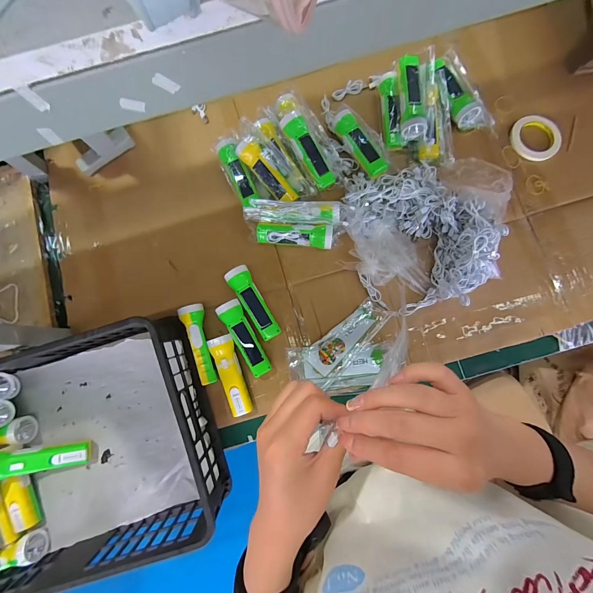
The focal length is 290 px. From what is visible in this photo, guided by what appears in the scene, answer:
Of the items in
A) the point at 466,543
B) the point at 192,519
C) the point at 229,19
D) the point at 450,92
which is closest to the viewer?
the point at 229,19

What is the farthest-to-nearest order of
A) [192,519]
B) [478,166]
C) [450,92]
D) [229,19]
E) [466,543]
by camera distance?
[450,92], [478,166], [192,519], [466,543], [229,19]

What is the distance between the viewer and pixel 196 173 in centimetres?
74.8

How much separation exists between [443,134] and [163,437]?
0.920 meters

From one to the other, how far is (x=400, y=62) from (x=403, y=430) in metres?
0.782

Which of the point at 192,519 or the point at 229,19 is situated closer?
the point at 229,19

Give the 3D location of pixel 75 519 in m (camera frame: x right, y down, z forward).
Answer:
(-0.468, 0.472, 0.616)

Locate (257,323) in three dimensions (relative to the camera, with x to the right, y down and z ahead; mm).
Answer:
(-83, 56, 613)

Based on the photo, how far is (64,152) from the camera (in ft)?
2.364

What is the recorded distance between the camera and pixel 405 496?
10.94 inches

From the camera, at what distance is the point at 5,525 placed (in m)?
0.582

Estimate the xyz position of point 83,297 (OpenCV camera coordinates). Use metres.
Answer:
(-0.496, 0.003, 0.676)

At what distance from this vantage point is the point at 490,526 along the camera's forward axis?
212 mm

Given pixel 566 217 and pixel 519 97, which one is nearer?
pixel 566 217

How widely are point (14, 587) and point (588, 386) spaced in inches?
58.92

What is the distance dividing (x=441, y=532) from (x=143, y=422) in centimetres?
58.9

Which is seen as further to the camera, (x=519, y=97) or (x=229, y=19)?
(x=519, y=97)

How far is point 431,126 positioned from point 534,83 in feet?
1.080

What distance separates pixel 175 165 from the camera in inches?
29.01

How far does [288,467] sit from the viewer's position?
21.5 cm

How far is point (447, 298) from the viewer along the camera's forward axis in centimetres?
61.7

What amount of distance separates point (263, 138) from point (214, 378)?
0.534 meters

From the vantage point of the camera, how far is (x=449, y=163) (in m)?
0.660
